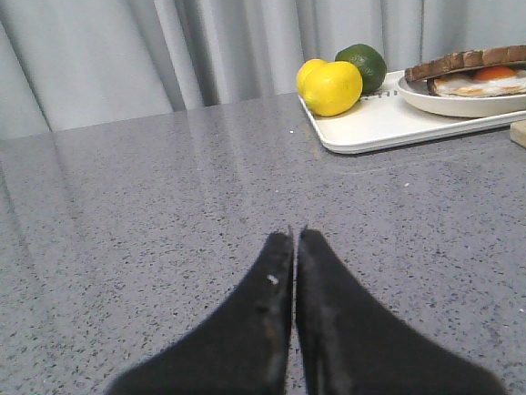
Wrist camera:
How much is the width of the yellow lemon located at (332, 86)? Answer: About 77 mm.
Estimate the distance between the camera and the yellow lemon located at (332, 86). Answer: About 523 mm.
